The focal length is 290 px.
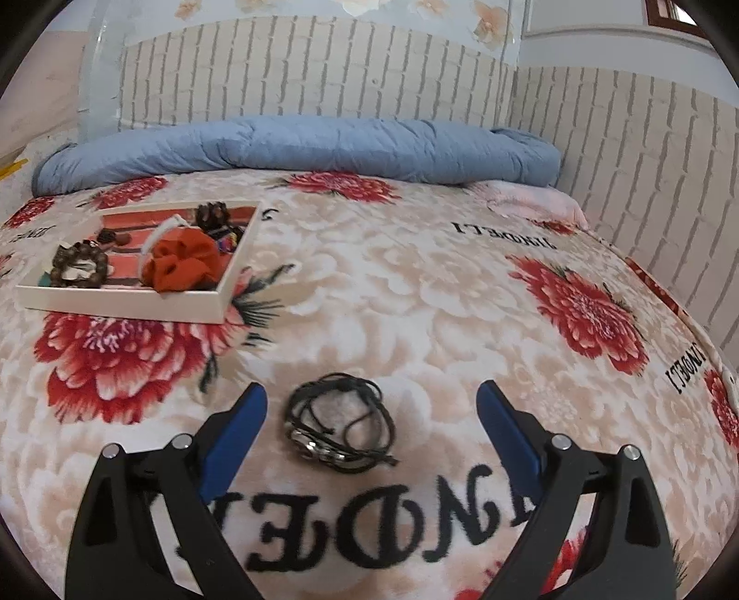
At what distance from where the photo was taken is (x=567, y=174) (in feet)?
2.493

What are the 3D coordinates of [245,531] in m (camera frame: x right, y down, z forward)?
(-0.065, 0.119, 0.100)

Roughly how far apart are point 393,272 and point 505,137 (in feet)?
2.530

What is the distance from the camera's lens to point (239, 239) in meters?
0.312

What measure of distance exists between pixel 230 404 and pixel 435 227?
16.23 inches

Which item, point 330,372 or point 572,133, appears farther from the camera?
point 572,133

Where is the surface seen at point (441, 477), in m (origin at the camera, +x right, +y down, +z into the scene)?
(0.042, 0.103, 0.141)

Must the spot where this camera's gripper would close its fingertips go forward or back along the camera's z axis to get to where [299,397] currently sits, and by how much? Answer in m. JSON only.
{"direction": "forward", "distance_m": 0.048}

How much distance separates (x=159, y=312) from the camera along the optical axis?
0.652ft

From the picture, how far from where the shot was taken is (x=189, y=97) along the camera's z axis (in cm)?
76.3

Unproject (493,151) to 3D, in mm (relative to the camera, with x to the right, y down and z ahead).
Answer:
(362, -448, 699)

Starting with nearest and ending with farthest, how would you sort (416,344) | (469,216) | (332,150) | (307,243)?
1. (416,344)
2. (307,243)
3. (469,216)
4. (332,150)

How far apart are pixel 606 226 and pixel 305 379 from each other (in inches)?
37.17

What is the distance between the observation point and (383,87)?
920mm

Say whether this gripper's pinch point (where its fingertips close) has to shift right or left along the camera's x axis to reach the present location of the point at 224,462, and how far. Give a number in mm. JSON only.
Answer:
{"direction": "left", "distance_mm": 47}

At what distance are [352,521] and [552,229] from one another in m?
0.819

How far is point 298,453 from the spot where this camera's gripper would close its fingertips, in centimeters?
7.1

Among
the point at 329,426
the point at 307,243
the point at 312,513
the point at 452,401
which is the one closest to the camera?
the point at 312,513

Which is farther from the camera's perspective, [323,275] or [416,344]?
[323,275]

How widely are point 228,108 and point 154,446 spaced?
1224 millimetres

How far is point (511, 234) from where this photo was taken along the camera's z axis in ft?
1.780

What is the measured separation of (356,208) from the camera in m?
0.469

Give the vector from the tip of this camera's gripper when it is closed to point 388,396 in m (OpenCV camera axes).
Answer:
(0.011, 0.027, 0.057)

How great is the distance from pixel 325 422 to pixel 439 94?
1.297 meters

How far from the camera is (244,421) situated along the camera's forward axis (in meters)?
0.089

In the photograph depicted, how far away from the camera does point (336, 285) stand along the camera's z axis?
28.7cm

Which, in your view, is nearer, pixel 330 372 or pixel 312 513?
pixel 312 513
